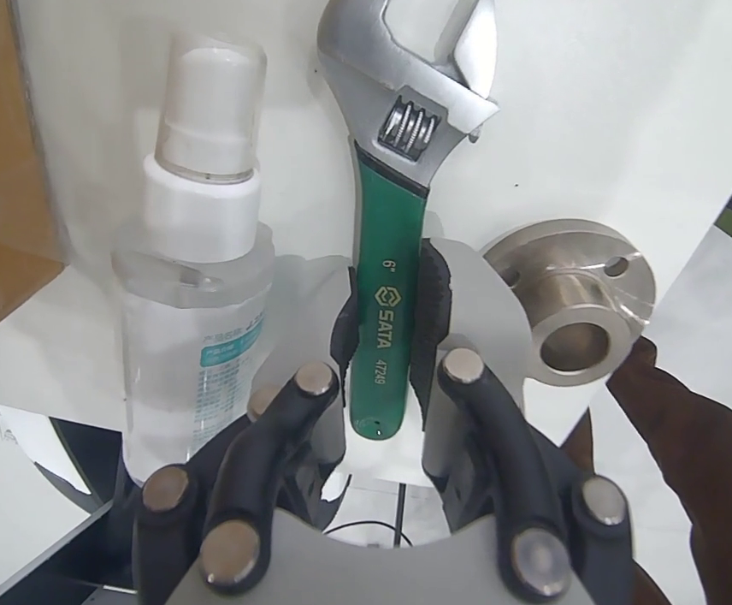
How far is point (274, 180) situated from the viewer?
0.374 ft

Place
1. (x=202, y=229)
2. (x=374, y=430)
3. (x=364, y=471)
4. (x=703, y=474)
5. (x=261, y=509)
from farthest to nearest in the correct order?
(x=703, y=474), (x=364, y=471), (x=374, y=430), (x=202, y=229), (x=261, y=509)

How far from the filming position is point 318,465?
0.284ft

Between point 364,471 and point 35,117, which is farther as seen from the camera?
point 364,471

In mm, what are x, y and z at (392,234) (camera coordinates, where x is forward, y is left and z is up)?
(108, -6, 18)

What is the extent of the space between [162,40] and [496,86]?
0.081 m

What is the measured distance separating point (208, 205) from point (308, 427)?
50 mm

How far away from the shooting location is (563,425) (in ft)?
0.524

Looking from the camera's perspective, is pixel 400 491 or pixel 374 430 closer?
pixel 374 430

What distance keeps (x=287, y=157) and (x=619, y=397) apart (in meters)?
0.821

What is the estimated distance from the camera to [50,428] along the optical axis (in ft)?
2.165

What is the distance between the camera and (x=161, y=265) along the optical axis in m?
0.094

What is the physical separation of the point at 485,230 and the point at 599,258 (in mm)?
33

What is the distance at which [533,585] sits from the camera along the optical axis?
54 mm

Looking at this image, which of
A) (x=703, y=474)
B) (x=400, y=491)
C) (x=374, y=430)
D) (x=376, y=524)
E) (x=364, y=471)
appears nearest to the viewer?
(x=374, y=430)

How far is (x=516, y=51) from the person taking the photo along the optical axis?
87mm

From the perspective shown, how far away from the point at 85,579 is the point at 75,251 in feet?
2.486

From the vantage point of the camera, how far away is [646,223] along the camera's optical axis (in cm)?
10.7

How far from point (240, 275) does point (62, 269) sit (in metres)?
0.074

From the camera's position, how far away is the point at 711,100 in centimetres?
8.6

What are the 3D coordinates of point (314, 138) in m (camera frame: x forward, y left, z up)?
(0.105, 0.014, 0.043)

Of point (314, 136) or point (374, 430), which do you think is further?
point (374, 430)

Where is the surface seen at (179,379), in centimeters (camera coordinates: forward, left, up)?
(11.0, 4.9, -2.0)
